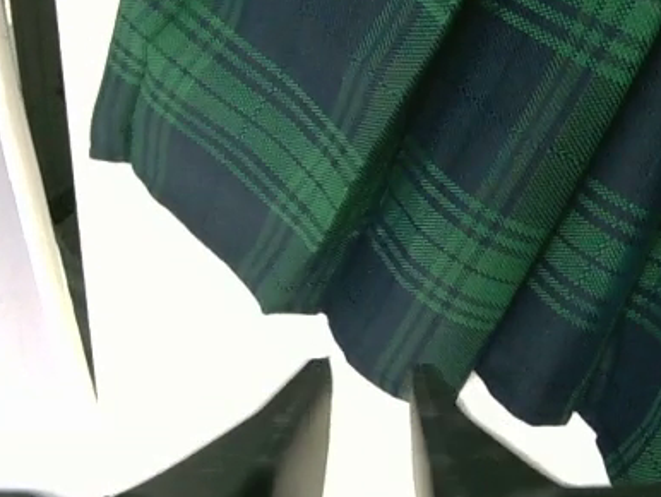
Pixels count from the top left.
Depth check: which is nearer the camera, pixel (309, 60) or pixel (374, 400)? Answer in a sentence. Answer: Of pixel (309, 60) and pixel (374, 400), the camera is closer to pixel (309, 60).
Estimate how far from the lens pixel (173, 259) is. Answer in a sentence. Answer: Pixel (173, 259) has a depth from the camera of 12.9 in.
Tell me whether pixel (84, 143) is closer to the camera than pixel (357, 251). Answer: No
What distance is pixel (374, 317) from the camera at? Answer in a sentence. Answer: The range from the camera to pixel (374, 317) is 9.7 in.
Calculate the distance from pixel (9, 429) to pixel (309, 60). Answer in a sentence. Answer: In the real scene, pixel (9, 429) and pixel (309, 60) are separated by 11.8 in, point to point.
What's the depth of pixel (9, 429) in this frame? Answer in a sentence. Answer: The depth at pixel (9, 429) is 15.6 in.
